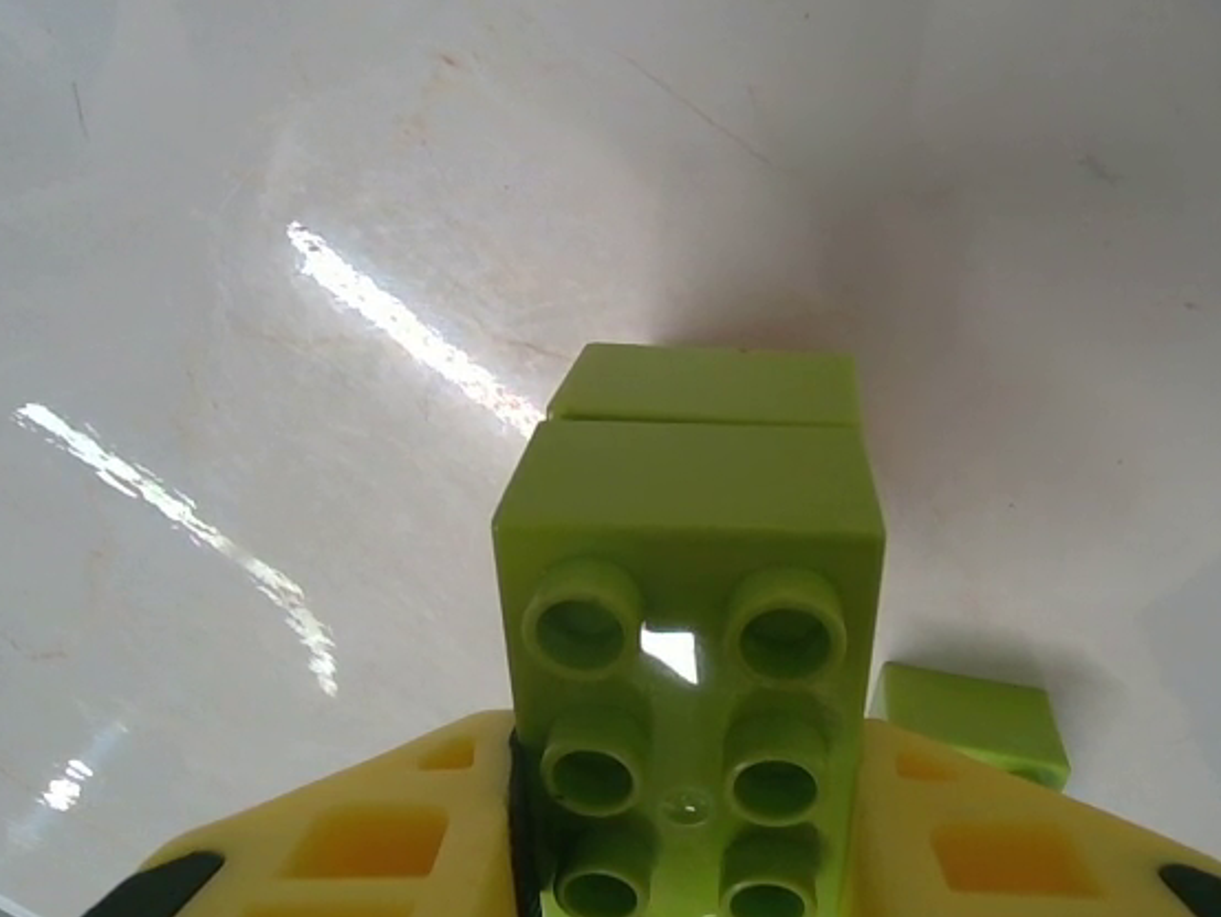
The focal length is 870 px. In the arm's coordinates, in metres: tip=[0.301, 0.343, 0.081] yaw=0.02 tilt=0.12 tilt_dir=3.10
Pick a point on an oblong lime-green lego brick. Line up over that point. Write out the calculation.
Oblong lime-green lego brick: at (690, 585)
Where the gripper would land: (687, 759)
Offset right in the picture ~ 0.001 m
Offset up in the picture ~ 0.030 m
Picture right, in the arm's axes = (cos(yaw), sin(yaw)) = (cos(0.02), sin(0.02)) = (1.000, 0.020)
Picture up, in the arm's axes = (-sin(yaw), cos(yaw)) = (-0.020, 1.000)
Move = offset right * picture right + offset up * picture up = 0.001 * (1.000, 0.020) + 0.030 * (-0.020, 1.000) = (0.000, 0.030) m
Target = tip + move = (0.301, 0.343) + (0.000, 0.030) = (0.301, 0.373) m
Length of the move = sqrt(0.000**2 + 0.030**2) = 0.030 m
Lined up already (within 0.02 m)? 0.030 >= 0.02, so no
